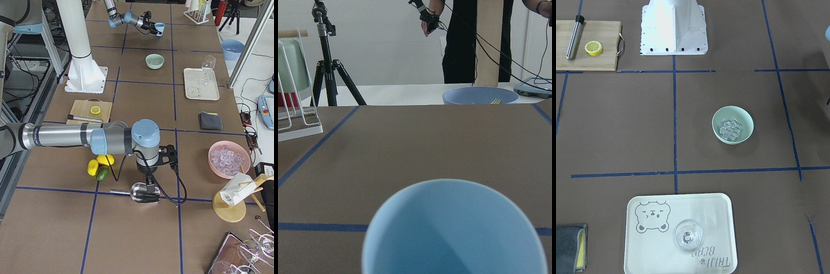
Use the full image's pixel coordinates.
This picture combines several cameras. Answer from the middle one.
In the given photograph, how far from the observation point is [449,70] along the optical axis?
155.4 centimetres

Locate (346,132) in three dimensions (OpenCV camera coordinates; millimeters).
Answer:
(-124, -9, 485)

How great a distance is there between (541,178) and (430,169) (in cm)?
13.8

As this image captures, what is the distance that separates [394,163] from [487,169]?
0.415 feet

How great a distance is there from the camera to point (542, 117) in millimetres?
503

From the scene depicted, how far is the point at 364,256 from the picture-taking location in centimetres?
14.5

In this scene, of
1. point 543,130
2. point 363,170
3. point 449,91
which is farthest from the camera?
point 449,91

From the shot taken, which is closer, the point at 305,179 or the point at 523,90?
the point at 305,179

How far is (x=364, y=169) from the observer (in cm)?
35.9

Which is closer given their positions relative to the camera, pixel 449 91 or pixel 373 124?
pixel 373 124

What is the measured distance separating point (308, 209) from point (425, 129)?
0.812 ft

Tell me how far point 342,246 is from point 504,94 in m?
0.618

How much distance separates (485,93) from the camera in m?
0.762

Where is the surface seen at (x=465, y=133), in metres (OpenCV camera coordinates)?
(0.086, -0.006, 0.454)

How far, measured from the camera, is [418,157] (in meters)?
0.381

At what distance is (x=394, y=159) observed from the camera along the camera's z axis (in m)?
0.381

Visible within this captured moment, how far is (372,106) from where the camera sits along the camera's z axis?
621 millimetres
